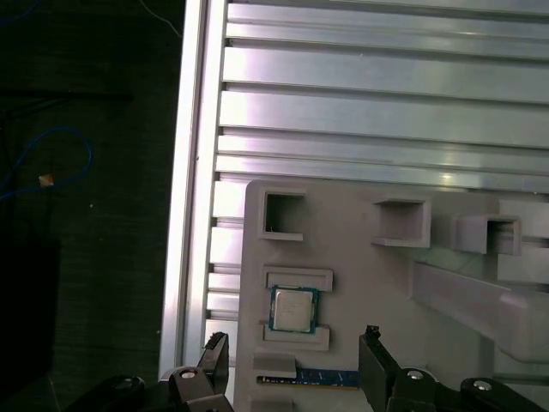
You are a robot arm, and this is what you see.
The tray near (360, 275) is at a depth of 11.3 inches.
Relative to the camera, the memory stick near (319, 378) sits at a depth of 10.6 inches.
The distance of the tray near (360, 275) from point (128, 330) is about 42.5 inches.
The 3D distance between the memory stick near (319, 378) and the cpu near (293, 309) comes to 2.3 inches.
Seen from the camera, of point (179, 312) and point (128, 330) the further one is point (128, 330).
From the lens, the cpu near (293, 309) is about 10.7 inches away.
From point (179, 312) to point (438, 84) it is 11.9 inches.
